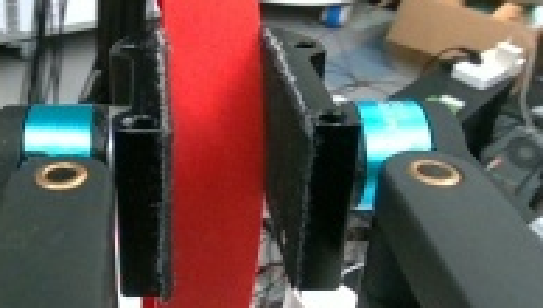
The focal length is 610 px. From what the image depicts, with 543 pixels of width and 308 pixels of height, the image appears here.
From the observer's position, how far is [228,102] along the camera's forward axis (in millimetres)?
108

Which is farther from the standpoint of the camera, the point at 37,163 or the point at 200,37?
the point at 200,37

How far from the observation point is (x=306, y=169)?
88mm

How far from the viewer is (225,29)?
0.110 m

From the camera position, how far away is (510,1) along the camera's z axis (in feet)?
7.924

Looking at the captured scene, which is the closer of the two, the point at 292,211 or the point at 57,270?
the point at 57,270

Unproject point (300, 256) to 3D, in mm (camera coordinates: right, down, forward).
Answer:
(4, 15, 94)

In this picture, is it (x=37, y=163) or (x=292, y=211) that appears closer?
(x=37, y=163)

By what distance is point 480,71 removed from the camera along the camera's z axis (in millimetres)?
1615

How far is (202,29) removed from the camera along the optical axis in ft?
0.359

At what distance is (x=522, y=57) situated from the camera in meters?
1.677

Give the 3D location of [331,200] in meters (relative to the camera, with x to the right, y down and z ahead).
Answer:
(0.008, 0.006, 0.090)

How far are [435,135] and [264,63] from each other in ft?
0.107

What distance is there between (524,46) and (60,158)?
2280 millimetres

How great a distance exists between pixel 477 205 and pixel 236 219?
5.0 cm

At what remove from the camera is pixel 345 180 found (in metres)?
0.089

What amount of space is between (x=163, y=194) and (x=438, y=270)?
38 mm

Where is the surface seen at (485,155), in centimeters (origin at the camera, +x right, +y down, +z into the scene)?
(51.8, -0.1, 162.3)

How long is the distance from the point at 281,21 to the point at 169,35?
2.749m

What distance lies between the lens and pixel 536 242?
0.069 metres

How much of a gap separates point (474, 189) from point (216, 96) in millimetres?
47
